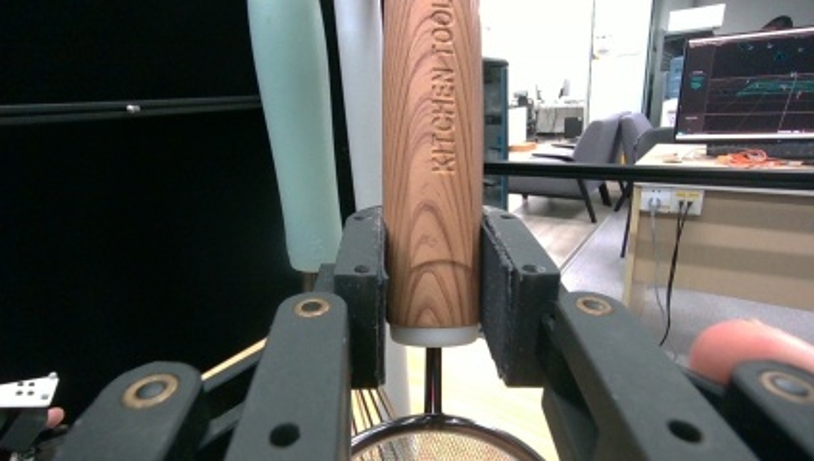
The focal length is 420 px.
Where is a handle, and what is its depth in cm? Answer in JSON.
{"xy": [432, 164], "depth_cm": 9.3}
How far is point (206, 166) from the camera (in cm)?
119.4
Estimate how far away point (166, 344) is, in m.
1.186
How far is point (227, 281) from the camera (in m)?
1.314
